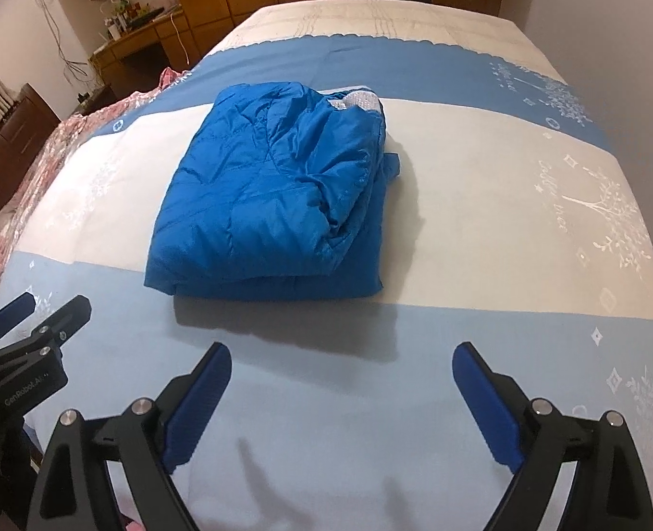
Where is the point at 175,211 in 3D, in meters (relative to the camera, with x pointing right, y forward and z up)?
(-0.144, 0.253, 0.052)

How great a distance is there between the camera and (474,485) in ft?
0.62

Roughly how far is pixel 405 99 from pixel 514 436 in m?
0.49

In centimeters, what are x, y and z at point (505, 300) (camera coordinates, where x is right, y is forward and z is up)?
(18.7, 26.9, -3.6)

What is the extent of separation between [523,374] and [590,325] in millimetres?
118

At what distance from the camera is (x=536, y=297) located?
0.27 meters

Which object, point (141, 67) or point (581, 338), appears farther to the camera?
point (141, 67)

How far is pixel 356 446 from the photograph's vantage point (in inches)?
8.87

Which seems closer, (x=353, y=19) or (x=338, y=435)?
(x=338, y=435)

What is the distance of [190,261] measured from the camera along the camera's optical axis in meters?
0.24

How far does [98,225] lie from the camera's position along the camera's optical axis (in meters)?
0.39

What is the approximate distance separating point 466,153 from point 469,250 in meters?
0.16

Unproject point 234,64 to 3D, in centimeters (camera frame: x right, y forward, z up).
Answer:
(-22.1, 55.4, 47.0)

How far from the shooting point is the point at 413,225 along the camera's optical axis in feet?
1.05

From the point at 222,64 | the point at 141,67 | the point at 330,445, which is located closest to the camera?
the point at 330,445

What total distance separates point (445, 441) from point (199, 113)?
625 mm

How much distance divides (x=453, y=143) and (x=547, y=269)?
217mm

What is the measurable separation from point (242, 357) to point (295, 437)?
0.09 metres

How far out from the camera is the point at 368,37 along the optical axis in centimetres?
55.9

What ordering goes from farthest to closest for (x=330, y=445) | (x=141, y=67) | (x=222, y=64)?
(x=141, y=67) → (x=222, y=64) → (x=330, y=445)

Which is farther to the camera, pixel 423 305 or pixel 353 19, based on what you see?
pixel 353 19

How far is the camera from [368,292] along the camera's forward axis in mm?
275

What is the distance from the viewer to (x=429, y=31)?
1.911ft
